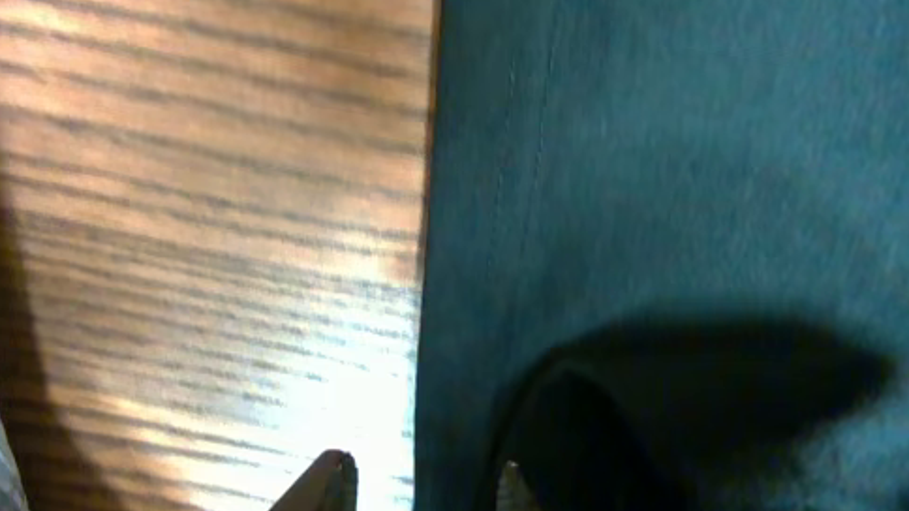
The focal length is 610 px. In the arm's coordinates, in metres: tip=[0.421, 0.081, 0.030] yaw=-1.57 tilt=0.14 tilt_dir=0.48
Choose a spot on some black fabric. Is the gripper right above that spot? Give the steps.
Black fabric: at (733, 121)
Spot straight below the gripper: (438, 374)
Offset right in the image ≈ 0.052 m
Offset up in the image ≈ 0.053 m
Image right, in the arm's axes = (cos(yaw), sin(yaw)) = (cos(-1.57), sin(-1.57)) = (0.001, -1.000)
Image up, in the arm's axes = (-sin(yaw), cos(yaw)) = (1.000, 0.001)
Move = offset right × image right + offset up × image up = 0.052 × (0.001, -1.000) + 0.053 × (1.000, 0.001) = (0.053, -0.052) m
Goal = tip + move = (0.421, 0.081) + (0.053, -0.052) = (0.474, 0.029) m
Distance to move = √(0.053² + (-0.052)²) = 0.074 m
Lined up (within 0.02 m)? 0.074 ≥ 0.02, so no
